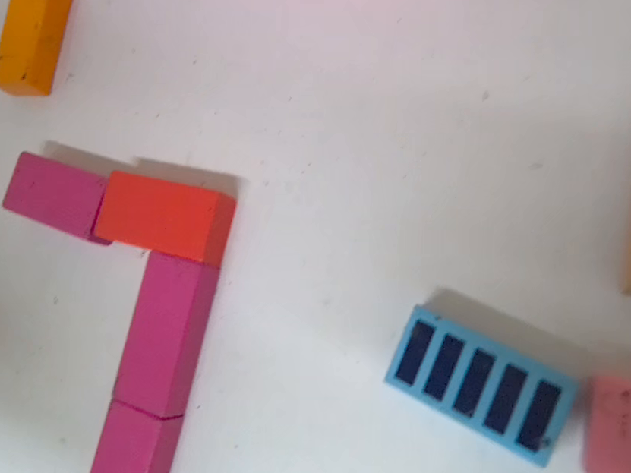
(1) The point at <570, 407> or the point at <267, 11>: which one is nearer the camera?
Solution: The point at <570, 407> is the nearer one.
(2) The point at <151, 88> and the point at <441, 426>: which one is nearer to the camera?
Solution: It looks like the point at <441, 426> is nearer.
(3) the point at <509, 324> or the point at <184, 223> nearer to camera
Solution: That would be the point at <509, 324>.
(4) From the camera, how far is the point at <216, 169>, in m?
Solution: It's about 0.236 m away.
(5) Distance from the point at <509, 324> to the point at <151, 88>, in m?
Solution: That's roughly 0.196 m.
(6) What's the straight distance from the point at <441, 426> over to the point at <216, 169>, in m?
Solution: 0.140 m or so.
